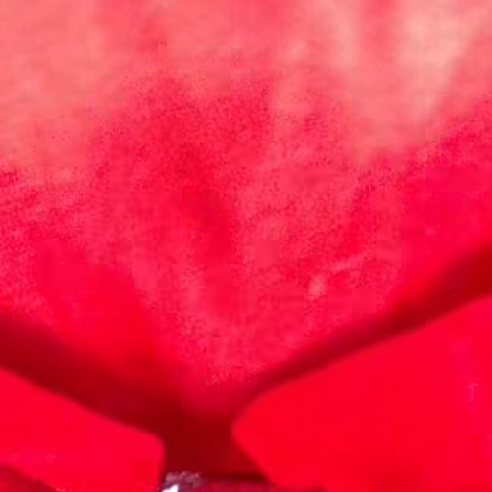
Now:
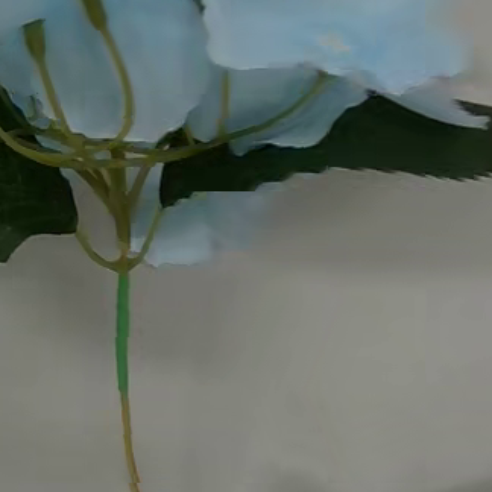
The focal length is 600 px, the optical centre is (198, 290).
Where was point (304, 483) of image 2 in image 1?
out of view
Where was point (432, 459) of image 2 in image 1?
out of view
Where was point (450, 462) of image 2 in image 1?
out of view
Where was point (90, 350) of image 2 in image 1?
out of view
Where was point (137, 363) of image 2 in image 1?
out of view
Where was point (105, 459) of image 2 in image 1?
out of view
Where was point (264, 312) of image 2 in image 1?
out of view
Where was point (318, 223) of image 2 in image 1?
out of view
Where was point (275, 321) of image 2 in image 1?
out of view
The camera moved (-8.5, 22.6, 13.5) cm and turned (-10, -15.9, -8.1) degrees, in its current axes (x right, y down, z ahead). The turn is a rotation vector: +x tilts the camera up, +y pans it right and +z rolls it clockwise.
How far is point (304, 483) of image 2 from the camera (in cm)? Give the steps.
Match in image 1: out of view, so can't triangulate
Depth ≈ 24.4 cm
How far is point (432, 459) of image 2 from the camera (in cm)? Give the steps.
Match in image 1: out of view, so can't triangulate
Depth ≈ 22.9 cm
